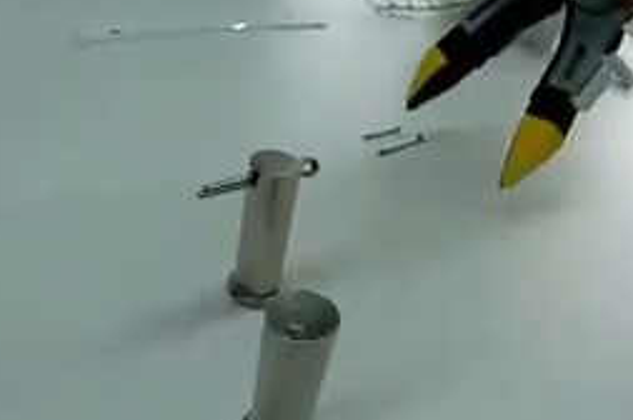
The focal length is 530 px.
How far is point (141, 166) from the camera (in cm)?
28.1
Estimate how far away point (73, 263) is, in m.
0.21
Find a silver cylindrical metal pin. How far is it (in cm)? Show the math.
Location: (301, 321)
Endpoints: (258, 375), (319, 388)
Size in pixels = sqrt((319 - 258)^2 + (388 - 375)^2) = 62 px
True size: about 1.7 cm
Depth = focal length * true size / size in pixels = 530 * 1.7 / 62 = 14.5 cm
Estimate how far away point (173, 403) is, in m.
0.18
